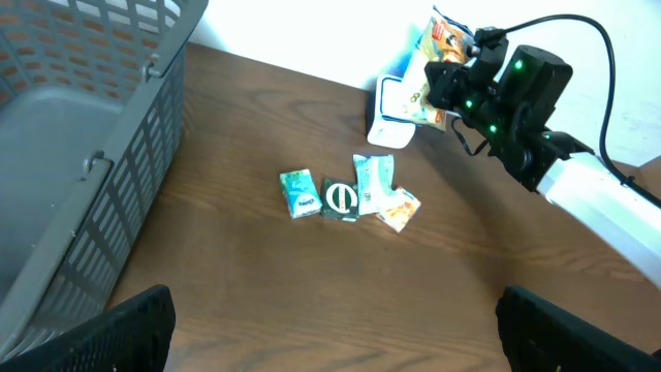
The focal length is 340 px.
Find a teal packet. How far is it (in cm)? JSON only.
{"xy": [296, 186], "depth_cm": 55.6}
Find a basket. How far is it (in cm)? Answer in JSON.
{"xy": [93, 52], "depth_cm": 46.7}
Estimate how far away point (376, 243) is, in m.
0.582
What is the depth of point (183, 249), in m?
0.485
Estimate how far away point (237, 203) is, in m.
0.542
